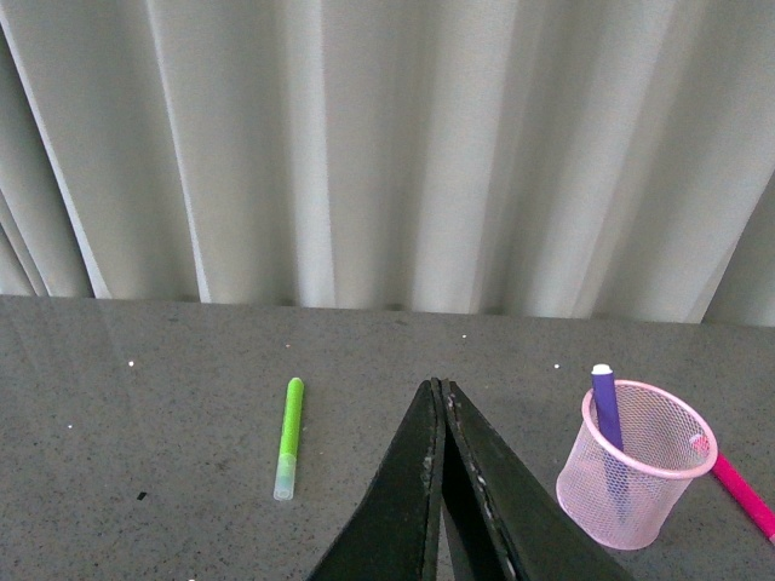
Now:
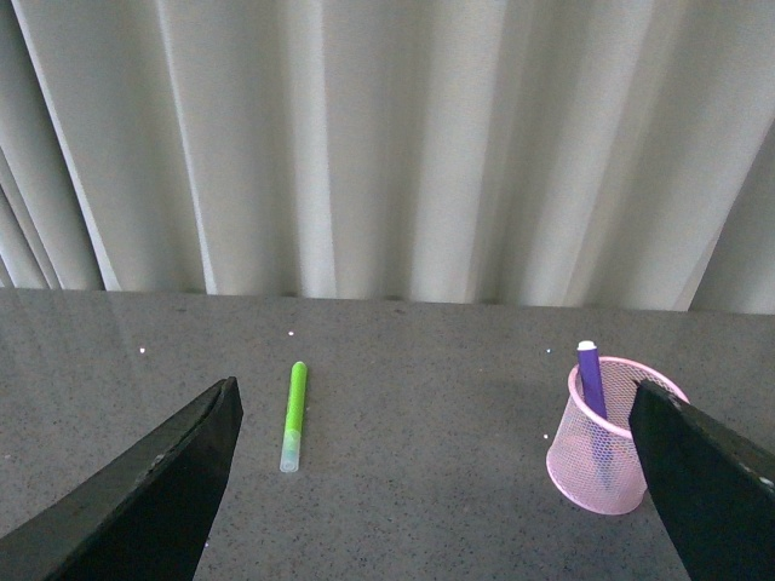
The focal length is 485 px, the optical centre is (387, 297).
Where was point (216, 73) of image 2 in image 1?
[209, 73]
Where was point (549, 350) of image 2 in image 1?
[557, 365]
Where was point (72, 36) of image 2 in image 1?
[55, 33]
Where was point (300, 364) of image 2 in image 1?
[297, 381]
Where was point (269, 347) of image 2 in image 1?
[264, 361]
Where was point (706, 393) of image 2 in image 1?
[723, 414]
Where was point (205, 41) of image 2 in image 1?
[197, 39]
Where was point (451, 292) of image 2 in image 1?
[454, 302]
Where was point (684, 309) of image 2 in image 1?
[697, 321]
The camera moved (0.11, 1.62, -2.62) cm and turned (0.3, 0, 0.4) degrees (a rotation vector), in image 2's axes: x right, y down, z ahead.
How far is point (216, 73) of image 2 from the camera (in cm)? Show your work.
Same point in image 1: (209, 73)
Lens distortion: small
Without the rotation = (209, 73) rotated by (-0.3, 0, -0.4) degrees = (208, 77)
Parallax in x = 208 − 216 = -8 px, too small to triangulate
Depth by eye ≈ 50.4 cm
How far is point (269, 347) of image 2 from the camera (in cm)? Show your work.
Same point in image 1: (264, 361)
Lens distortion: small
Without the rotation = (264, 361) rotated by (-0.3, 0, -0.4) degrees = (264, 364)
Parallax in y = 364 − 347 = 17 px
Pixels from centre = 364 − 297 = 67 px
Depth = (focal length × move down − pixels from centre × move ahead) / parallax = (485 × 1.62 − 67 × (-2.62)) / 17 = (785.7 − (-175.54)) / 17 = 961.24 / 17 = 56.5 cm
